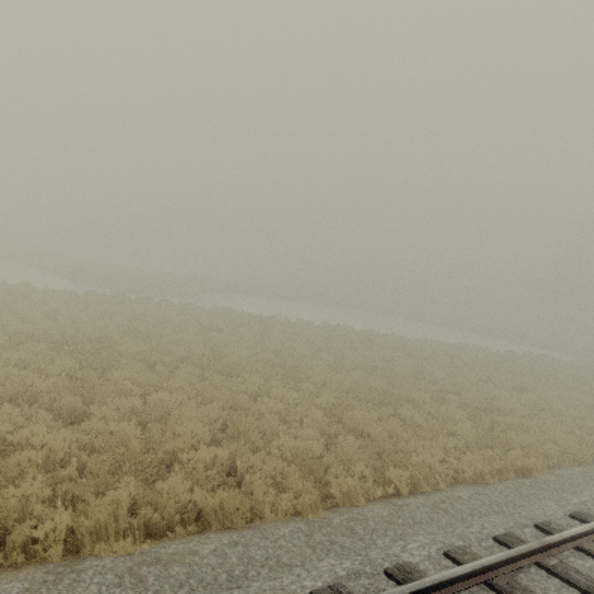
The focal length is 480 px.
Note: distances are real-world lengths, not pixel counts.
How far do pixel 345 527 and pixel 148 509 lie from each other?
105 inches

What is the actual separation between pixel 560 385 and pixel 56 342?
22968mm

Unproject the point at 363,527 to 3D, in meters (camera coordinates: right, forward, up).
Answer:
(0.87, 6.55, -3.15)

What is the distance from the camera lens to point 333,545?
19.4 ft

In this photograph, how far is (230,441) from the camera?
30.6 ft

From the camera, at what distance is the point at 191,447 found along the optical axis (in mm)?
8677

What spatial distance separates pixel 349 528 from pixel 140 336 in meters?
13.2

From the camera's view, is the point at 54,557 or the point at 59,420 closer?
the point at 54,557

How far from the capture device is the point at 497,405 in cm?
1680

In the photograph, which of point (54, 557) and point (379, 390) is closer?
point (54, 557)

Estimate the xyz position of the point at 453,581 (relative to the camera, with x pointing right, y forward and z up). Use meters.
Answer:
(1.64, 5.27, -3.06)

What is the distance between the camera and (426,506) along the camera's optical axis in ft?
25.2

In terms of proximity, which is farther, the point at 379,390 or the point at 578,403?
the point at 578,403

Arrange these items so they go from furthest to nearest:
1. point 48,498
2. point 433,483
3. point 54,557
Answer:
point 433,483 → point 48,498 → point 54,557

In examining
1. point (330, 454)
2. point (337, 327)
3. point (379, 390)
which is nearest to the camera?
point (330, 454)

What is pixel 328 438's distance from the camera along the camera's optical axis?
1103 centimetres

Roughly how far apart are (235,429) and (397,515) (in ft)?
11.8

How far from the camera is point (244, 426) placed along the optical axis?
31.0 feet

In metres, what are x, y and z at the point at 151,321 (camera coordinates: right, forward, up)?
(-6.77, 21.40, -1.18)

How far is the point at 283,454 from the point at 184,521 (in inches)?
116

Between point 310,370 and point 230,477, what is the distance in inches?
331

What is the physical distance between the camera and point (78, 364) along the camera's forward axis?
11790 mm
